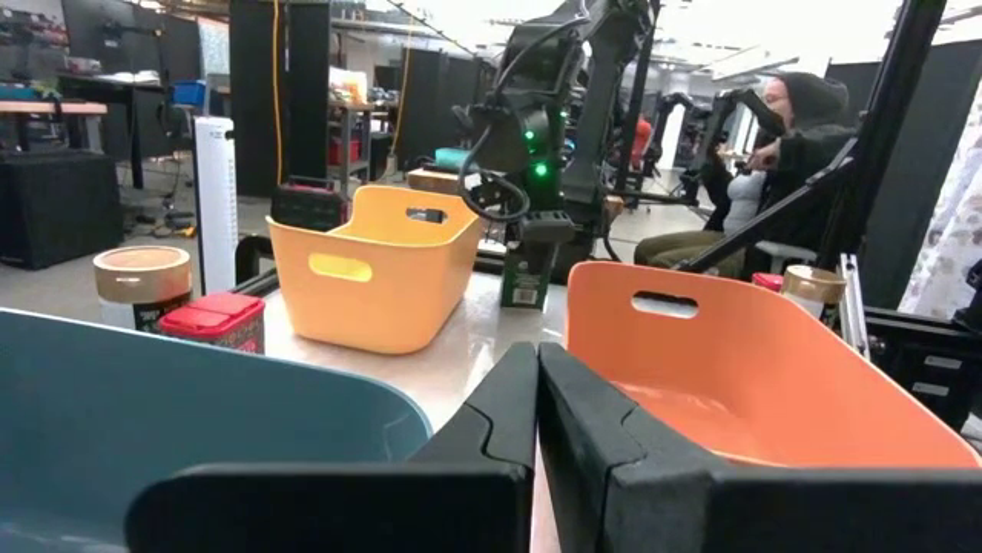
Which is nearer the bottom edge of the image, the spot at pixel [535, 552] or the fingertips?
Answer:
The spot at pixel [535, 552]
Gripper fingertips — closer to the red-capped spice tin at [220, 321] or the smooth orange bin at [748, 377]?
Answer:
The red-capped spice tin
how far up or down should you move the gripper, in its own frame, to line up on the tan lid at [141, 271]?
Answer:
2.1 inches down
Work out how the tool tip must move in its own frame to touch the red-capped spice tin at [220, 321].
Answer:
8.0 inches left; 3.5 inches down; 8.7 inches forward
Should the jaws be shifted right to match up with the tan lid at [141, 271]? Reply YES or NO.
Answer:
NO
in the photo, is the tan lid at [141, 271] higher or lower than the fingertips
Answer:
Higher
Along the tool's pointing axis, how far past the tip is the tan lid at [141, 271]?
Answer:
8.9 inches
